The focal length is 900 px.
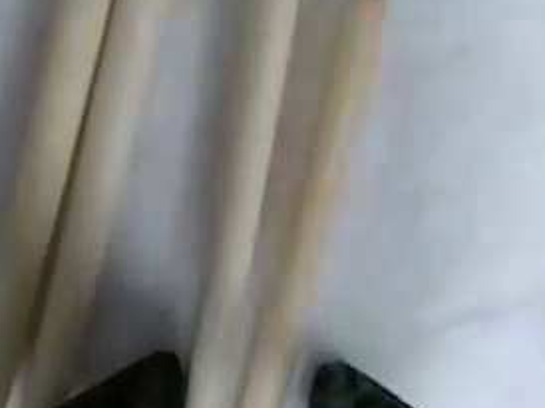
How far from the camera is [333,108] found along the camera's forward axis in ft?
0.399

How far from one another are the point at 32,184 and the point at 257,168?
1.20 inches

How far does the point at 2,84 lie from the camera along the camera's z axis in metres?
0.119

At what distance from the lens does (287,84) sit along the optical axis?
0.122 metres

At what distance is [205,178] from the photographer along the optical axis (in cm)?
12.6

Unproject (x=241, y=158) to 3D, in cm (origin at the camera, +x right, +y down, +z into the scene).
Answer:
(-0.4, -0.6, 12.3)

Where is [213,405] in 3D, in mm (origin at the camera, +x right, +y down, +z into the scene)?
(-9, 30, 134)

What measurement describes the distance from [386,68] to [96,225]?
44mm

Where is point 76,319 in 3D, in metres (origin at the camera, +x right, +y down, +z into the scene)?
(-0.028, 0.016, 0.126)

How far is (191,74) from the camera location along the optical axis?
12.2 cm

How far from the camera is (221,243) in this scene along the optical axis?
12.7 cm

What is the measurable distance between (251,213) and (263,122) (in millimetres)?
13

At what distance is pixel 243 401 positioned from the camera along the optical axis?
13.4cm

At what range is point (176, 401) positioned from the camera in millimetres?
130

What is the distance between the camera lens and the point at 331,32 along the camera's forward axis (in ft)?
0.397
